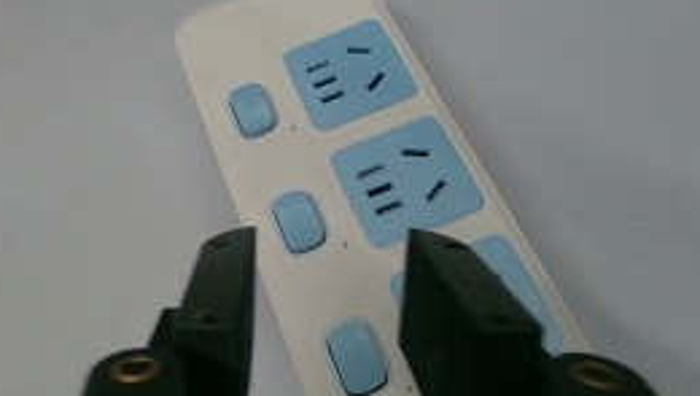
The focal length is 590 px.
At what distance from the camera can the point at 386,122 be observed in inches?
7.12

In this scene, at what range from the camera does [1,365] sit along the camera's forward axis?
0.589 feet

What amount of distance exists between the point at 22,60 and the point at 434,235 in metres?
0.214

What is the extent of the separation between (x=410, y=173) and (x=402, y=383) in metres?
0.059

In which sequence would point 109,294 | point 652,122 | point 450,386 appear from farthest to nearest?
point 652,122 > point 109,294 > point 450,386

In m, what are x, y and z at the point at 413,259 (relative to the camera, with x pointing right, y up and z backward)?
(0.010, -0.010, -0.099)

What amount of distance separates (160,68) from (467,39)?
0.119 metres

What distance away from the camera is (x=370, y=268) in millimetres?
161

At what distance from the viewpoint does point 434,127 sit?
0.179 meters

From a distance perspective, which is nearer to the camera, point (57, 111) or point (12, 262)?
point (12, 262)

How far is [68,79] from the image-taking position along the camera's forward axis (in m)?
0.230

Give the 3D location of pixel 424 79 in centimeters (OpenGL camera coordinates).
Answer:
(2.2, 3.6, -18.8)

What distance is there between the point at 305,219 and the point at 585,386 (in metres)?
0.105

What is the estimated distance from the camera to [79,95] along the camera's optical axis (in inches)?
8.89

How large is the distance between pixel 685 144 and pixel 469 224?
9.0cm

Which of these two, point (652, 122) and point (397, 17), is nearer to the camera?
point (652, 122)

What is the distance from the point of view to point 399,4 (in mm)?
239

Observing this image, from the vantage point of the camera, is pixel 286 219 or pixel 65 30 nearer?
pixel 286 219

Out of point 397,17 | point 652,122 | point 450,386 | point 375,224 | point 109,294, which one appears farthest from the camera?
point 397,17

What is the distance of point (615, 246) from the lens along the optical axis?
0.193 m

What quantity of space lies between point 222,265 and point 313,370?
0.229 feet

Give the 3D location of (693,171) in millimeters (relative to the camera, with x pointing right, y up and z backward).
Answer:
(108, 8, -203)

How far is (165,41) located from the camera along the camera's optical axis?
23.5 cm
